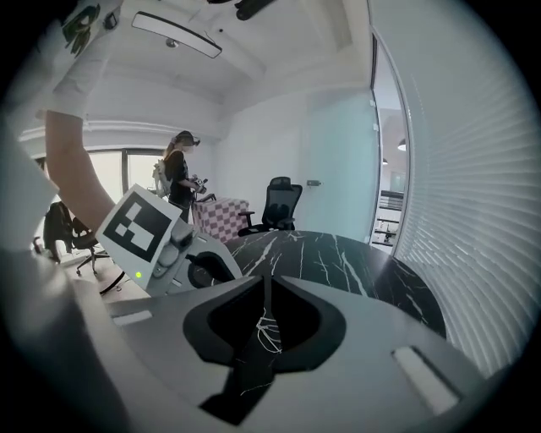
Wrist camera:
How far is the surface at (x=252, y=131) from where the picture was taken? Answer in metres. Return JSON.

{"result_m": 2.08}

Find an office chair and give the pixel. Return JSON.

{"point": [283, 202]}

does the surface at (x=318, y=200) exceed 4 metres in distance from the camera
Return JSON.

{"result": false}

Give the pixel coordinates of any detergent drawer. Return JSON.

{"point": null}

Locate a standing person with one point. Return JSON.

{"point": [180, 178]}

